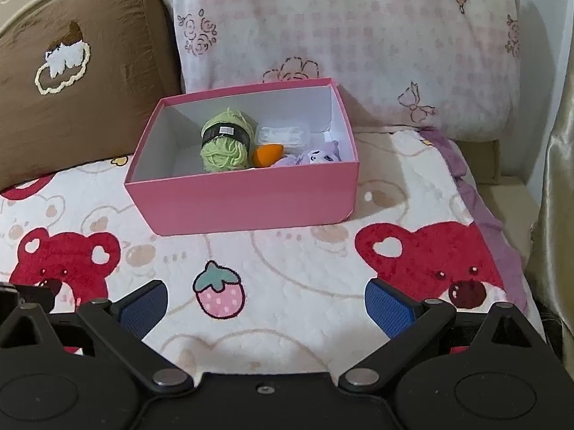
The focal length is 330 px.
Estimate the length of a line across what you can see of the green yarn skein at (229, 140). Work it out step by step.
True span ~ 6.9 cm
Endpoints: (202, 139), (252, 141)
Span in the image = sqrt((252 - 202)**2 + (141 - 139)**2) = 50 px
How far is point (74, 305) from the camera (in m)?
0.342
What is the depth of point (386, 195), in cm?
38.9
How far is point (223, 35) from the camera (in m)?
0.402
